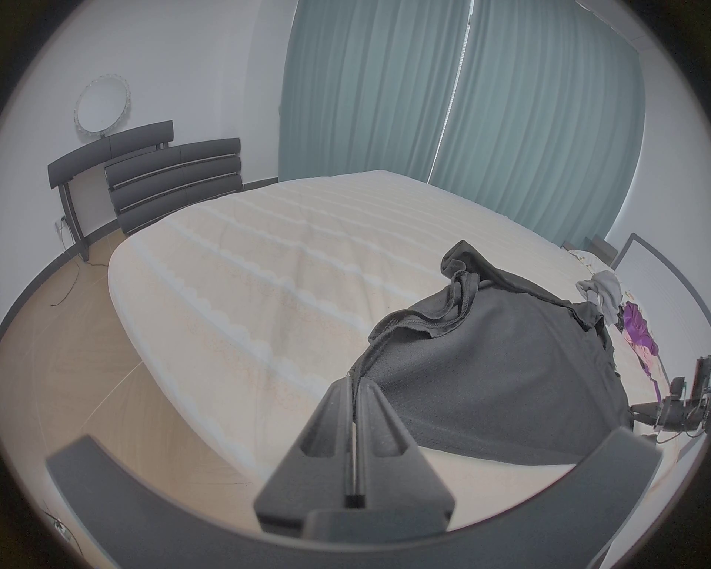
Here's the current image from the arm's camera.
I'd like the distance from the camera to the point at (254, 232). 28.9 centimeters.
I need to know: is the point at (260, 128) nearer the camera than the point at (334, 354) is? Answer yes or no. No.
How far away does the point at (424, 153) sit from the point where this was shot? 128.2 centimeters.
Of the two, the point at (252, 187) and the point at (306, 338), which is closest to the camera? The point at (306, 338).
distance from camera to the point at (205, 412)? 10.4 centimeters.
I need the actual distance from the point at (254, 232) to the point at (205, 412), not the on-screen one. 26.6 centimeters.
